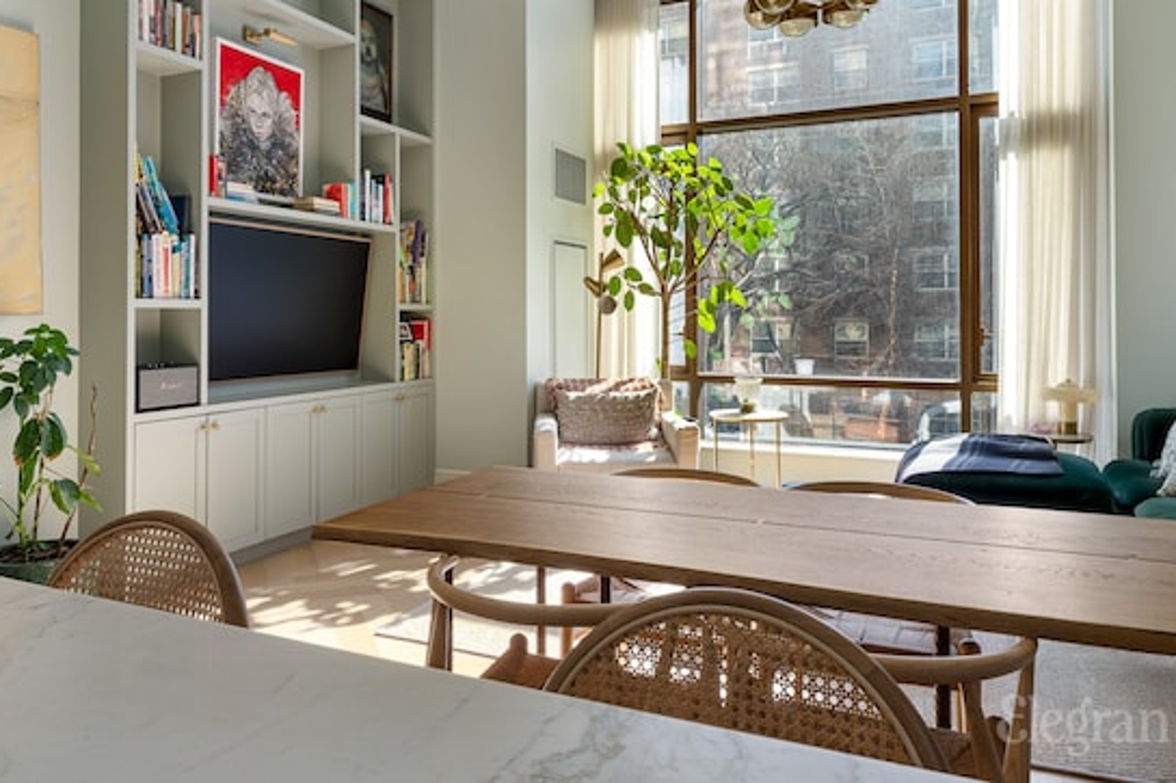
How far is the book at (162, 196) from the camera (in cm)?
382.8
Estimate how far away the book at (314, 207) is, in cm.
461.3
